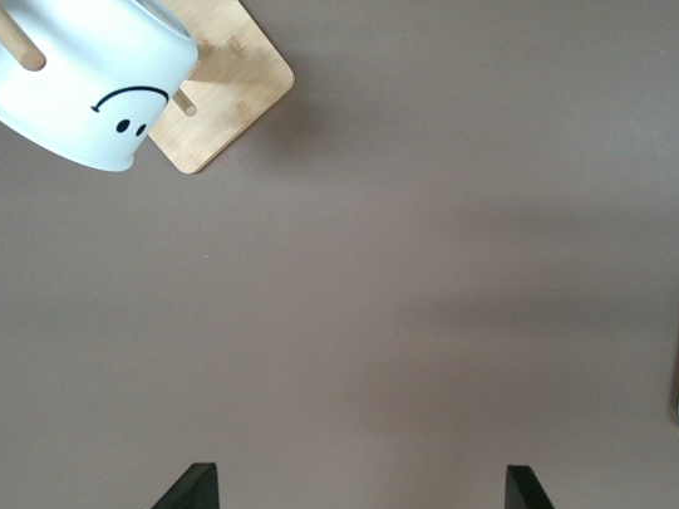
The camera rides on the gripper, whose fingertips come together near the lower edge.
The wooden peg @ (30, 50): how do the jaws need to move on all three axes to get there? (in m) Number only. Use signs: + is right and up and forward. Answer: -0.137, 0.163, 0.047
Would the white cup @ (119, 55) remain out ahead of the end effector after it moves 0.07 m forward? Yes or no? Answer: yes
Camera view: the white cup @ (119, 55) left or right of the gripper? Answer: left
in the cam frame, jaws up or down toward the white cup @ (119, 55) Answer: up
